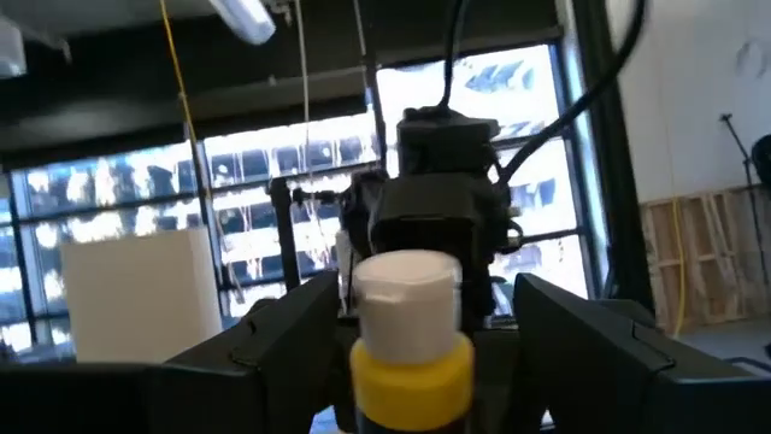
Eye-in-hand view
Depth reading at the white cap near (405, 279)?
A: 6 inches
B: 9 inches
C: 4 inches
C
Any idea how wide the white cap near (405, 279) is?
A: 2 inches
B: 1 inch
B
